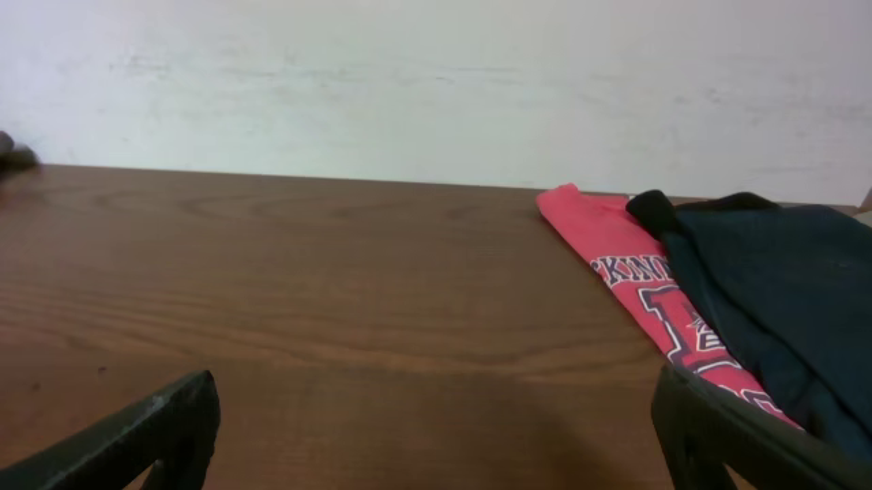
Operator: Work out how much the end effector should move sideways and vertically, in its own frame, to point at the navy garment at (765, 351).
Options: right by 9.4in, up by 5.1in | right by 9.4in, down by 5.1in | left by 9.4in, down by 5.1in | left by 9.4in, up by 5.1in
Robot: right by 9.4in, down by 5.1in
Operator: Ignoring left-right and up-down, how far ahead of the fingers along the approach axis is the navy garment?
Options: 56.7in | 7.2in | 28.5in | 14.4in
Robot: 7.2in
